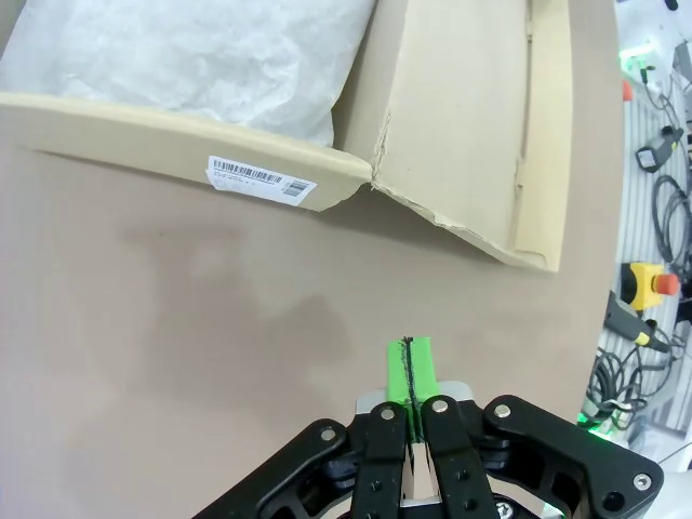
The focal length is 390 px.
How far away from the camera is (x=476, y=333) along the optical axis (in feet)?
1.046

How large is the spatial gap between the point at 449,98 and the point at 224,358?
8.52 inches

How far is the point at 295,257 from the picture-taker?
0.269 metres

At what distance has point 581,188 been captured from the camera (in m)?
0.358

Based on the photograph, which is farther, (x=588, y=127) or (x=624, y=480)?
(x=588, y=127)

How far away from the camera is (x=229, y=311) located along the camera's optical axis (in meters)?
0.256

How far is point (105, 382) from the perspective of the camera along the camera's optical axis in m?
0.229

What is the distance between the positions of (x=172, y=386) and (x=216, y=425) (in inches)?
1.68

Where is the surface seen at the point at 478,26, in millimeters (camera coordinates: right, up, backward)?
(89, 162, -221)

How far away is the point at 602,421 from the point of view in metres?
0.479

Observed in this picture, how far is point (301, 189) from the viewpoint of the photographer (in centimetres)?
18.8

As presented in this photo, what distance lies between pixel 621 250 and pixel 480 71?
0.537 metres

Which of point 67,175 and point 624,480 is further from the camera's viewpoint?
point 67,175

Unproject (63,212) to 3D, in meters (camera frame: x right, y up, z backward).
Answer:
(-0.193, 0.036, -0.216)

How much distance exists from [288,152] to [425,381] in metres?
0.097

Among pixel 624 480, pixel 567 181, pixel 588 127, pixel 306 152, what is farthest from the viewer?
pixel 588 127

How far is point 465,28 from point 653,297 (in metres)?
0.602

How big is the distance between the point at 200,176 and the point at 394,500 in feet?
0.634

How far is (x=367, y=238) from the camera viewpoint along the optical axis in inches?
11.21

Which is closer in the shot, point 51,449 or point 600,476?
point 600,476

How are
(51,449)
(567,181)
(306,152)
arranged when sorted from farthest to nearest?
(567,181) → (51,449) → (306,152)

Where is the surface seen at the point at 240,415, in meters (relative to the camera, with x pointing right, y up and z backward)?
(-0.077, -0.107, -0.260)

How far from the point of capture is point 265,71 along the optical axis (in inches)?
6.40
